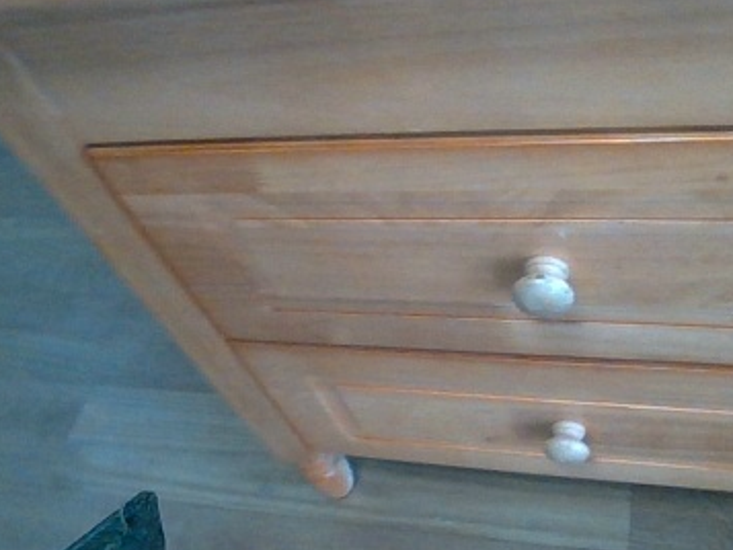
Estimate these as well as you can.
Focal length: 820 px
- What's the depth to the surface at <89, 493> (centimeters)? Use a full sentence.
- Along the camera's viewing axis, the surface at <89, 493> is 74 cm out.
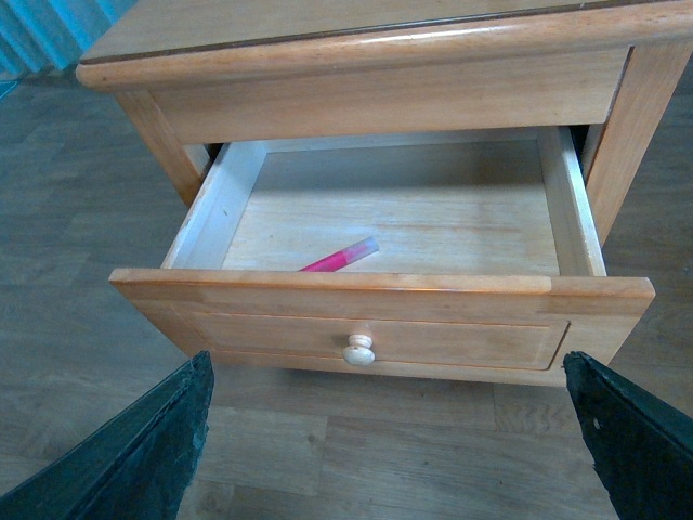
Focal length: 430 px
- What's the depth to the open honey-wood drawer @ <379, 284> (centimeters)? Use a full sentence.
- Along the camera's viewing axis, the open honey-wood drawer @ <379, 284> is 27 cm out.
